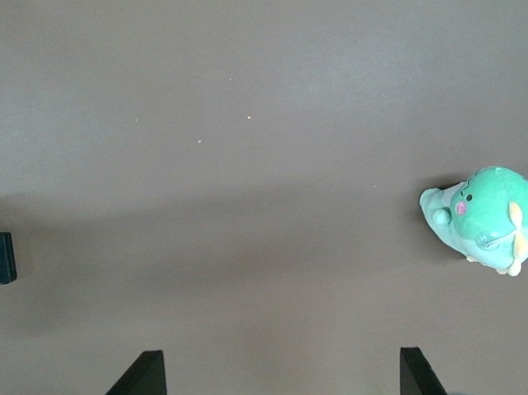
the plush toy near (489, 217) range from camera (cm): 45.4
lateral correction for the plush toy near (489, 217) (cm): right 21.8
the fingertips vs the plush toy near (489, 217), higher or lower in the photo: lower
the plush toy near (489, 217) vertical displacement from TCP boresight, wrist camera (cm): up 1.9
